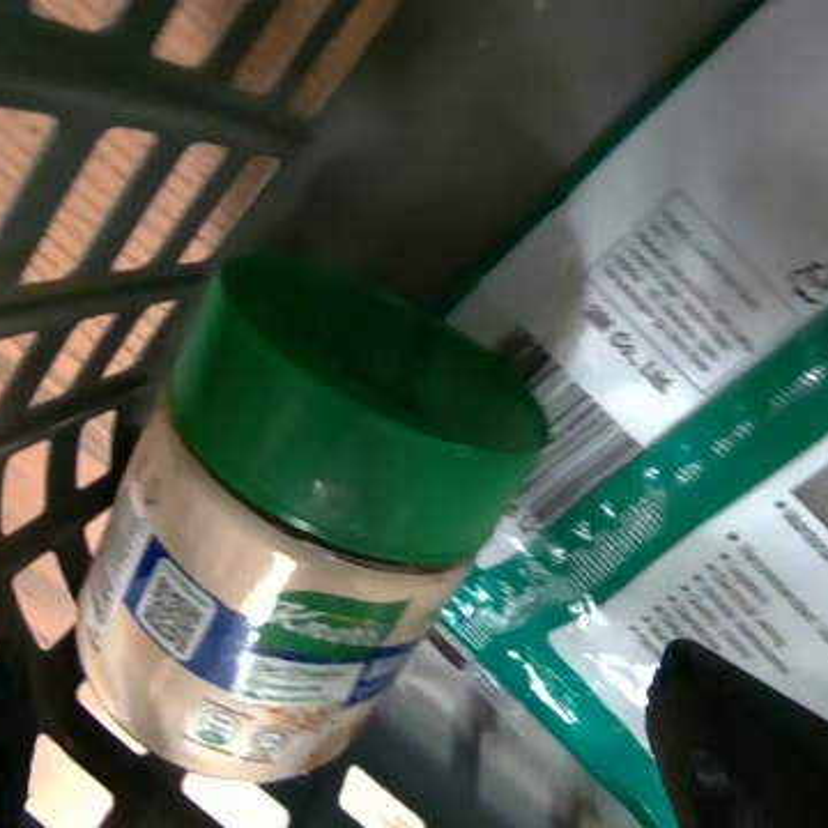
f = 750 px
> Tool tip moves 10 mm along its heading. Still short of the jar located at x=343, y=435 afterwards? Return a boolean.
True
> Tell me the sideways offset of the jar located at x=343, y=435 relative to the end effector. I need it in millimetres. Count right as positive.
2
> Find the gripper-frame vertical offset from the pointing axis to the jar located at x=343, y=435. I need it in millimetres. Use signs: + is up.
23
